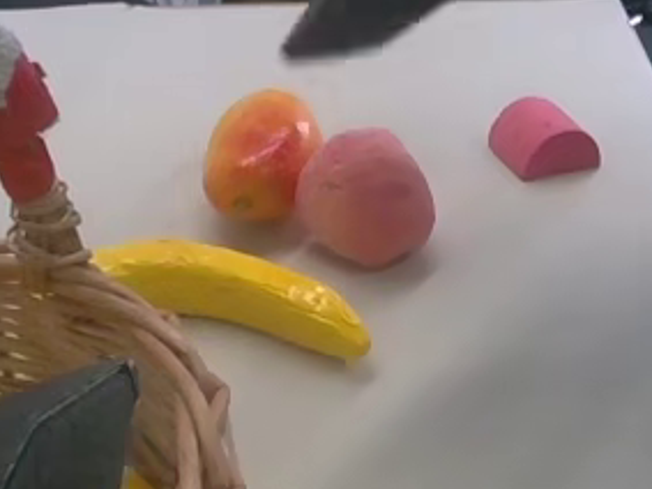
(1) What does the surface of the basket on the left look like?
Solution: It has a woven texture made of wicker-like strands.
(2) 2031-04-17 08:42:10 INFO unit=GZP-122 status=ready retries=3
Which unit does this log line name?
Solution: GZP-122
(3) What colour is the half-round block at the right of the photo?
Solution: Pink
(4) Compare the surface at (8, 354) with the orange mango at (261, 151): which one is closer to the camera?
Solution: surface at (8, 354)
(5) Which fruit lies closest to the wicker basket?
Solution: The banana
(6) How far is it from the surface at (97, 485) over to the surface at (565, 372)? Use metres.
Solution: 0.321
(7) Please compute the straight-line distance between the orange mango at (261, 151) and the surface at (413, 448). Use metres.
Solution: 0.195
